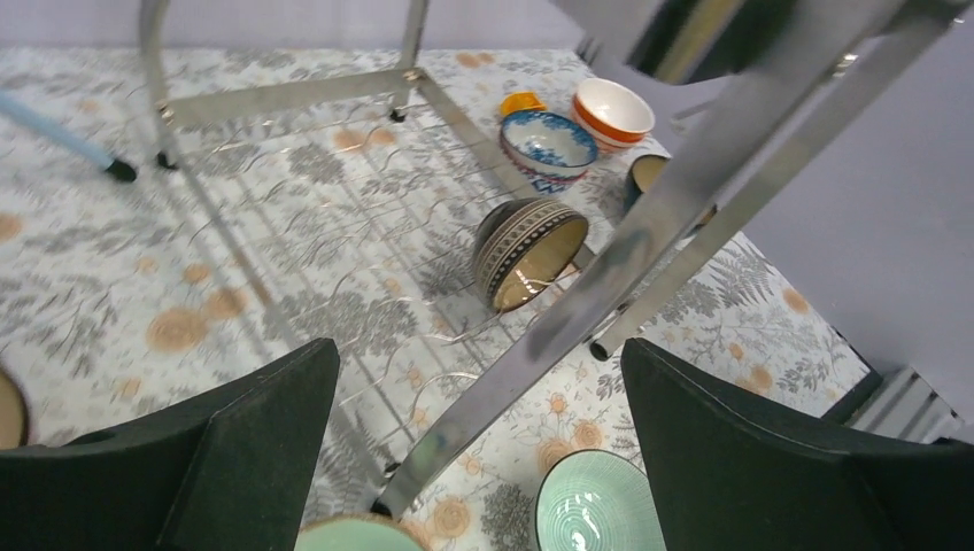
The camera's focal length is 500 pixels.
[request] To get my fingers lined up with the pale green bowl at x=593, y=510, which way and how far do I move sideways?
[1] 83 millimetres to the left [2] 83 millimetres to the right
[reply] 2
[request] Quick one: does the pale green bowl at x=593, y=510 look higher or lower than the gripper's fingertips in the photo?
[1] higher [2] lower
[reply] 2
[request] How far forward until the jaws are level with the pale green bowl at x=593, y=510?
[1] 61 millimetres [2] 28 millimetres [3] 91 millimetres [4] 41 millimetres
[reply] 2
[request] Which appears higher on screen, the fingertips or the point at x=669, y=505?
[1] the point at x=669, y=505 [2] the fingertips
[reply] 2
